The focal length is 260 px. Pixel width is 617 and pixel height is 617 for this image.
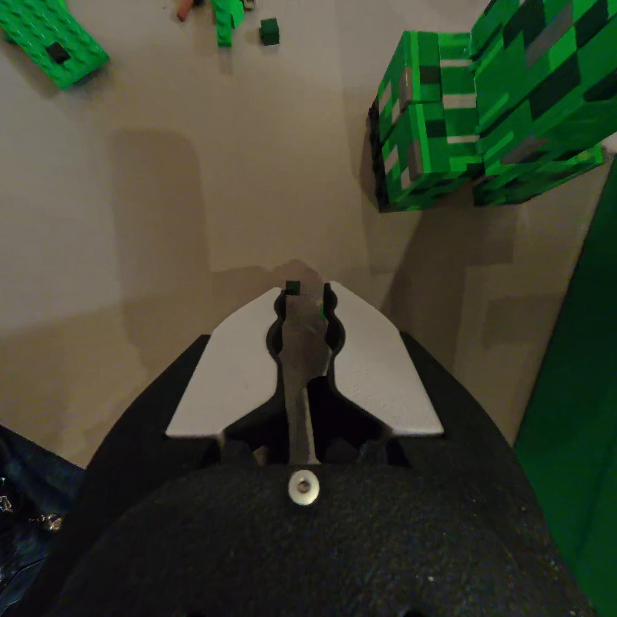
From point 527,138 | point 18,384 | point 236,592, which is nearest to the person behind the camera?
point 236,592

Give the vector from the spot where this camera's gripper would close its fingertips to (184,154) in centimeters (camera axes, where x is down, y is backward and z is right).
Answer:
(-8.3, -1.2, -7.3)

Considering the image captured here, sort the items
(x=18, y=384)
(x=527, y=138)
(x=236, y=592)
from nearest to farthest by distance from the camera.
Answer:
1. (x=236, y=592)
2. (x=527, y=138)
3. (x=18, y=384)

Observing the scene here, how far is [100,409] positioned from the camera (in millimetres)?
149

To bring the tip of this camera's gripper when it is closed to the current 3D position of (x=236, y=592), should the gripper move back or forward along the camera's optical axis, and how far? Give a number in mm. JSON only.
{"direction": "back", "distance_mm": 106}

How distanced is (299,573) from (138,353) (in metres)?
0.150

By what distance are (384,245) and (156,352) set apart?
0.154 metres

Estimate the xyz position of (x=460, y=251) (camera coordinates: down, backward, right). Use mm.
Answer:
(-37, -170, 100)

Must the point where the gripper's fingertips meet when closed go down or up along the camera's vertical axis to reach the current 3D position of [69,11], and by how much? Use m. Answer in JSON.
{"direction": "up", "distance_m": 0.164}

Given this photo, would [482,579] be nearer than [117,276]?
Yes

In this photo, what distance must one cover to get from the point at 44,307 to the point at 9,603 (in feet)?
1.104

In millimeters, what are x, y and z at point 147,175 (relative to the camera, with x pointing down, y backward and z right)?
(-79, -154, -96)

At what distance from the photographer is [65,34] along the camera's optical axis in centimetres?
14.0

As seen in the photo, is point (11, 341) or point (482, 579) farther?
point (11, 341)

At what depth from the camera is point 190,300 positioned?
0.509 feet

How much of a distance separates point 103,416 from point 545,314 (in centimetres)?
28.5

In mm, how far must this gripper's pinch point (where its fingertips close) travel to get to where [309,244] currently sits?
35

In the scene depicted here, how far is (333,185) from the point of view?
164 mm

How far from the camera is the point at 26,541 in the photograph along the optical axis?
23.8cm

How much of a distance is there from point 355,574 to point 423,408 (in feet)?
0.130

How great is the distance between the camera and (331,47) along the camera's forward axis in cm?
16.5

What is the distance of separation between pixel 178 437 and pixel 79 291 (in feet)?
0.459

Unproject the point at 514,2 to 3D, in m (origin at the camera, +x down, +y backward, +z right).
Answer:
(-0.117, -0.099, 0.079)

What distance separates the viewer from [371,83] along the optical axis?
167 millimetres

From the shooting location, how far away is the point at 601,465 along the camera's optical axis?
121 mm

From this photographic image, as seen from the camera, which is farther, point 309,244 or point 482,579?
point 309,244

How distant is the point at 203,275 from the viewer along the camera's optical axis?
15.6 centimetres
